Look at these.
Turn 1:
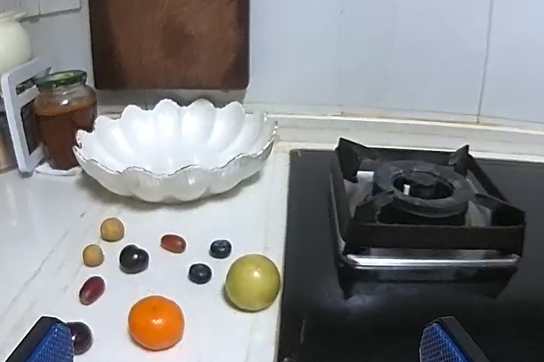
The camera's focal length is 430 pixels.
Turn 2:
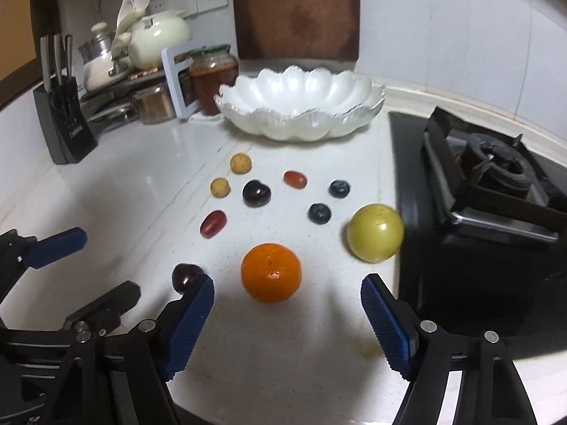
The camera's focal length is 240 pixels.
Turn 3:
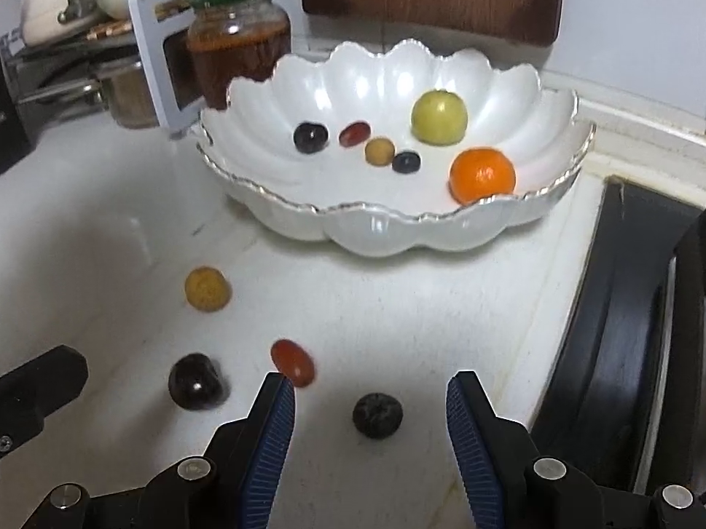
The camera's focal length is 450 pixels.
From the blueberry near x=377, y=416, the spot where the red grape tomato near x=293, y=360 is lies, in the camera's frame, 4.0 cm left, 1.9 cm up and 2.4 cm forward.
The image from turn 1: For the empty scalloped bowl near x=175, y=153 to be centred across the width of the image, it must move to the right.
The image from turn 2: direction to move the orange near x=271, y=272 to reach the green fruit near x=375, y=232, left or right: right
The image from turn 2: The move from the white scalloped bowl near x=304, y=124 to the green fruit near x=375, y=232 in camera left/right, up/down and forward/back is 4.6 cm right, 12.2 cm down and 11.0 cm back.
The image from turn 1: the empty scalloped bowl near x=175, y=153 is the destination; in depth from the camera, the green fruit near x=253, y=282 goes farther
